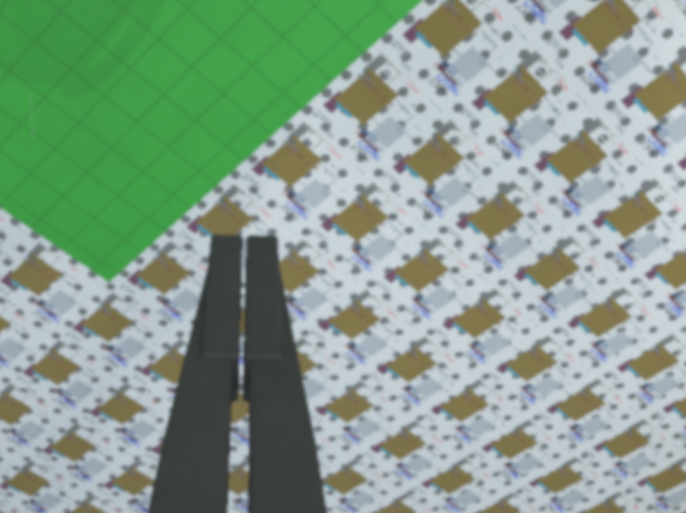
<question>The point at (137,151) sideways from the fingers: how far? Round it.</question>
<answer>Estimate: 7 cm to the left.</answer>
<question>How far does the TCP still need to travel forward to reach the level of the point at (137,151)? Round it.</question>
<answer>Close to 28 cm.</answer>
